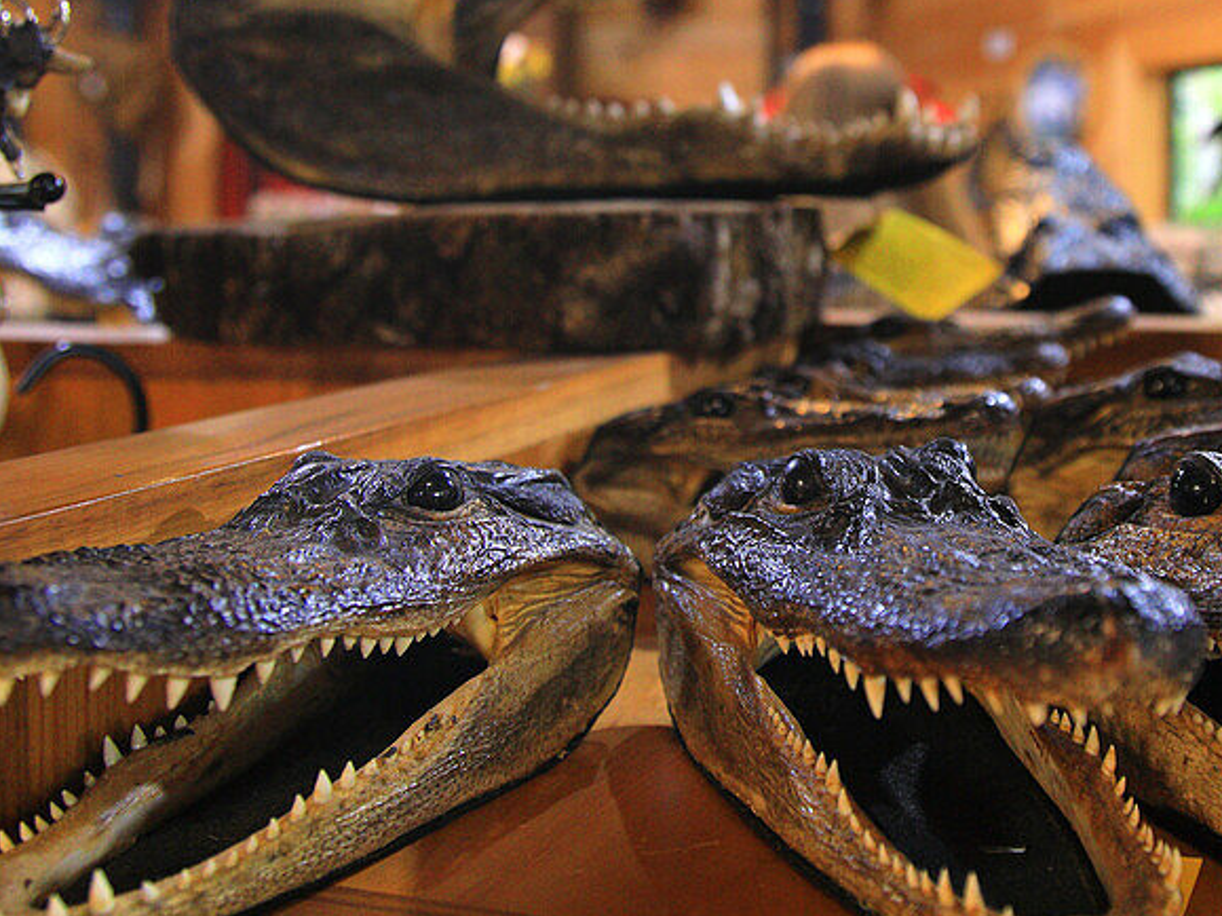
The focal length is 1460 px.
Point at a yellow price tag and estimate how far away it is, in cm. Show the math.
Pixel: (917, 262)
Opposite edges: (843, 245), (990, 283)
Apparent span = sqrt((990 - 843)^2 + (283 - 245)^2) = 152 px
Physical span ≈ 7.5 cm
Distance = focal length * physical span / apparent span = 1460 * 7.5 / 152 = 72.0 cm
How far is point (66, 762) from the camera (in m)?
0.35
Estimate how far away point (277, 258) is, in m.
0.63
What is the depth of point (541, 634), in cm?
39.5
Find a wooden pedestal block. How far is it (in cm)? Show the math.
Pixel: (501, 275)
Opposite edges: (138, 271), (822, 275)
Apparent span = sqrt((822 - 138)^2 + (275 - 271)^2) = 684 px
Physical span ≈ 28.9 cm
Distance = focal length * physical span / apparent span = 1460 * 28.9 / 684 = 61.7 cm
